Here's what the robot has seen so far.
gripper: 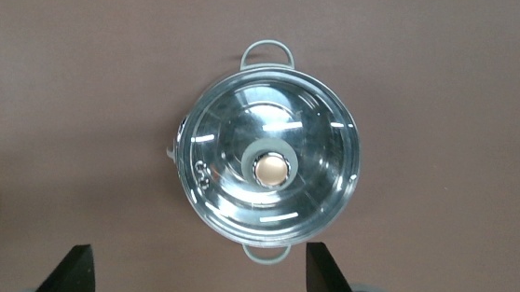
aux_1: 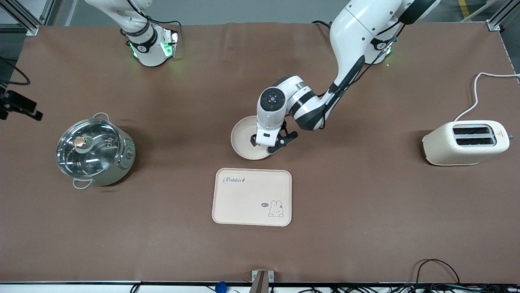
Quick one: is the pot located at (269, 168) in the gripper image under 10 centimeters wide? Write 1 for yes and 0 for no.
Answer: 0
